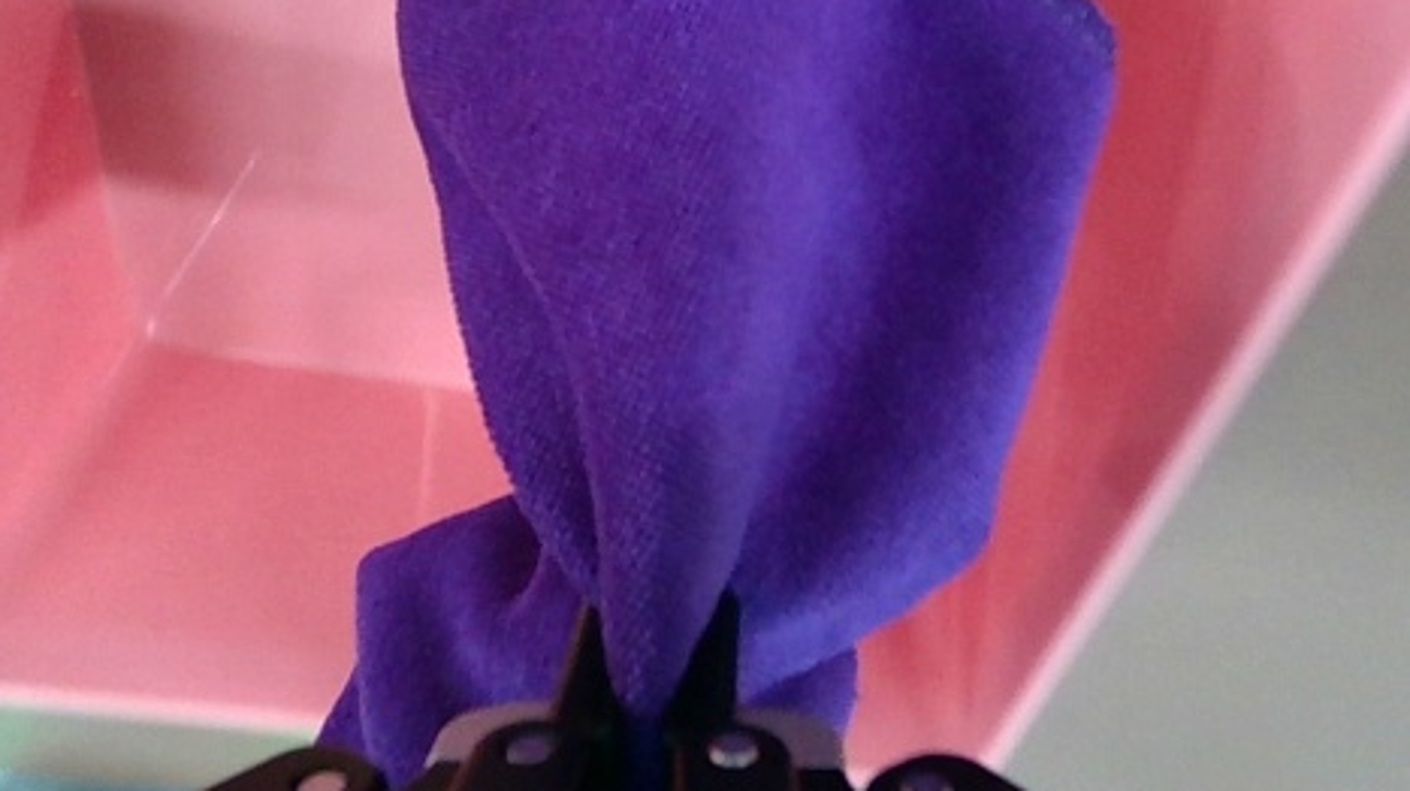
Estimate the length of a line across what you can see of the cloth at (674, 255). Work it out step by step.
Actual size ≈ 8.5 cm
Opposite edges: (437, 189), (1036, 357)
Apparent size = √((1036 − 437)² + (357 − 189)²) = 622 px
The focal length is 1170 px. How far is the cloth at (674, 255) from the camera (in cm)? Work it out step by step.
Distance = focal length × actual size ÷ apparent size = 1170 × 8.5 ÷ 622 = 16.0 cm
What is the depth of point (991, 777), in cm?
11.1
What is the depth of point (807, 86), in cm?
15.0
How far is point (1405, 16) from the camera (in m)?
0.151
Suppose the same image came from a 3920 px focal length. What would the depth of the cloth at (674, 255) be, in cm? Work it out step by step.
Distance = focal length × actual size ÷ apparent size = 3920 × 8.5 ÷ 622 = 53.6 cm
